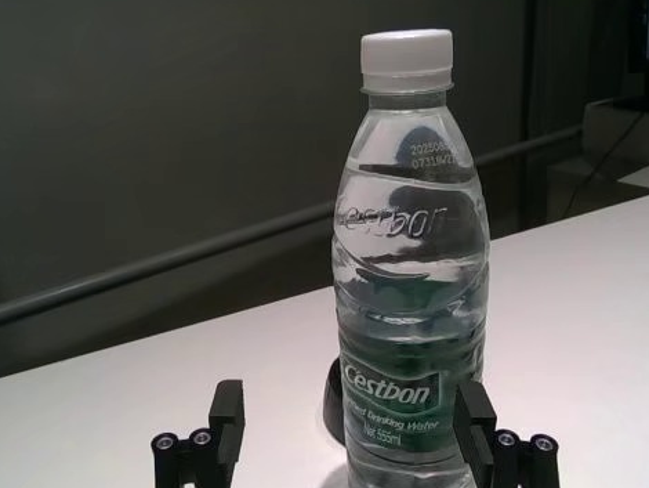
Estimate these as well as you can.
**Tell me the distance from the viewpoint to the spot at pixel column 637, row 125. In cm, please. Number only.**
105.0

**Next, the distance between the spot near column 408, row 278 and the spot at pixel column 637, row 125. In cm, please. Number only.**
105.4

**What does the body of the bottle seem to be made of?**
clear plastic

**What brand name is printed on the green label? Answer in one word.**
Cestbon

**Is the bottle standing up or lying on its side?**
standing upright

